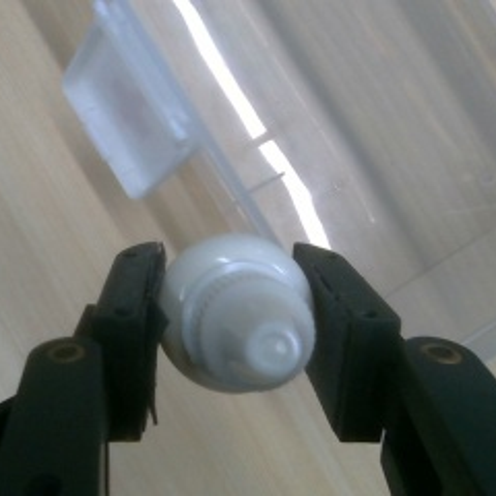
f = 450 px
Operator: The small white bottle: how wide in meters? Return JSON.
Robot: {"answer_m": 0.026}
